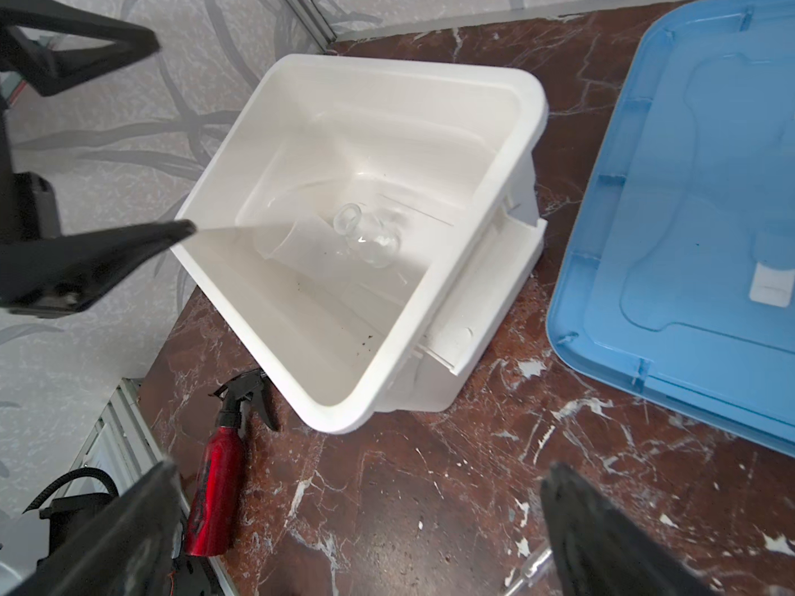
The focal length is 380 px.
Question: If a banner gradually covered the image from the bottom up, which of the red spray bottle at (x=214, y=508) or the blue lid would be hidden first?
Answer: the red spray bottle

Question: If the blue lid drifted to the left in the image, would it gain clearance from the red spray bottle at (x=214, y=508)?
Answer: no

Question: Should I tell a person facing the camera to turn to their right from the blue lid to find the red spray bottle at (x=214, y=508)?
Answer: yes

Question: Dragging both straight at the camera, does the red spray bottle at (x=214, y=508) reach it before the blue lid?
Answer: no

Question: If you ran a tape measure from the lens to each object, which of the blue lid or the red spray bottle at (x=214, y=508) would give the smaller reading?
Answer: the blue lid

